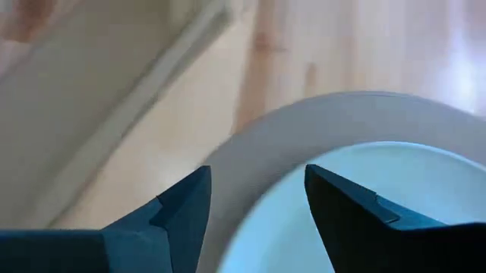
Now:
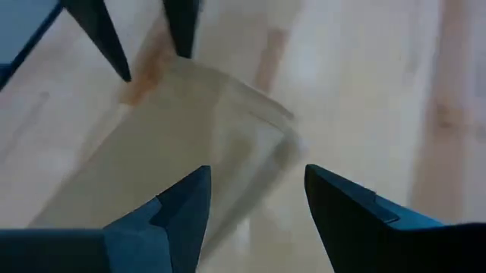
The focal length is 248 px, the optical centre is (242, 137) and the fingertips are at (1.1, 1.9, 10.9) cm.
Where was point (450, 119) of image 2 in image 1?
[265, 43]
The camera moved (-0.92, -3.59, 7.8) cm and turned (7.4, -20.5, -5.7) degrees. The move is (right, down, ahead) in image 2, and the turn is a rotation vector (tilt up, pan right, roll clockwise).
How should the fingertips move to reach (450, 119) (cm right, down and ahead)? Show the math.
Same point in image 1: (265, 43)
Lens distortion: small
With the camera's turn undone = (265, 43) rotated by (-7.4, 20.5, 5.7) degrees = (368, 78)
Disparity in x = 368 - 450 = -82 px
Pixels from centre = 368 - 242 = 126 px
Depth = (focal length * move right - pixels from centre * move ahead) / disparity = (248 * (-0.92) - 126 * 7.8) / (-82) = (-228.16 - 982.8) / (-82) = -1210.96 / (-82) = 14.8 cm
Right of the camera: about 12.6 cm
Down from the camera: about -1.1 cm
Offset = (right, down, depth) - fingertips = (12.6, -1.1, 14.8) - (1.1, 1.9, 10.9) = (11.5, -3.0, 3.9) cm
If I closed now, would that point be between the fingertips? no
